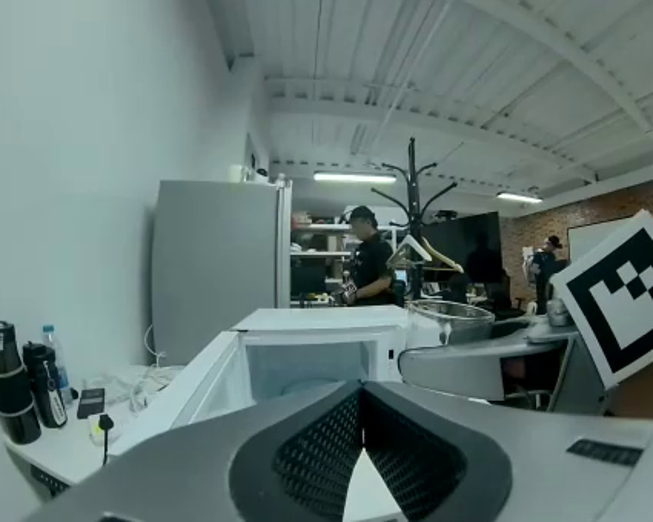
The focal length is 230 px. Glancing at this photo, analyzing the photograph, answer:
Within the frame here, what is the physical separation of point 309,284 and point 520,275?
14.850 ft

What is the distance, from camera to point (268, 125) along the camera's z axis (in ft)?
7.05

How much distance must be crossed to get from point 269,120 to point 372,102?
1092mm

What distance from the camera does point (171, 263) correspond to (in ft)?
2.69

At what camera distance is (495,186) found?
3.70m

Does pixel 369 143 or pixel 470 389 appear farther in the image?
pixel 369 143

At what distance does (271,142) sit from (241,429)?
3470 millimetres

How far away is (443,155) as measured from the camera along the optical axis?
3066 mm

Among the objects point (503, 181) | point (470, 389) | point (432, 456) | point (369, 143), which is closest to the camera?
point (432, 456)

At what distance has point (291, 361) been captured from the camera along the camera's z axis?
2.156 feet

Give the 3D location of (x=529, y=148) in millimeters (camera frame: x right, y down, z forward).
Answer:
(2846, -1687, 2378)

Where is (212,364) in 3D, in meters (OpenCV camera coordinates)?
(-0.146, 0.128, 0.270)

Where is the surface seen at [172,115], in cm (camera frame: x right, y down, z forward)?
(-77.0, -69.8, 95.3)

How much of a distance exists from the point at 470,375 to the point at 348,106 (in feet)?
8.72

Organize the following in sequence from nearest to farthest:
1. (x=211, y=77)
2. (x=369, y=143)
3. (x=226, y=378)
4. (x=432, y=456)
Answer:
(x=432, y=456)
(x=226, y=378)
(x=211, y=77)
(x=369, y=143)

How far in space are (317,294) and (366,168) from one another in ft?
7.27

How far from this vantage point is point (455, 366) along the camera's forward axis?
0.12 meters

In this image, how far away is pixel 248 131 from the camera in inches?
61.05

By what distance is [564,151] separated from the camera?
7.385ft

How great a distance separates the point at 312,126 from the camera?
8.695ft

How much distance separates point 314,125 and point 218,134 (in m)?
1.52

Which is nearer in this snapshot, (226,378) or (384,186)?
(226,378)

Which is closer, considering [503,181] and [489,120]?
[489,120]
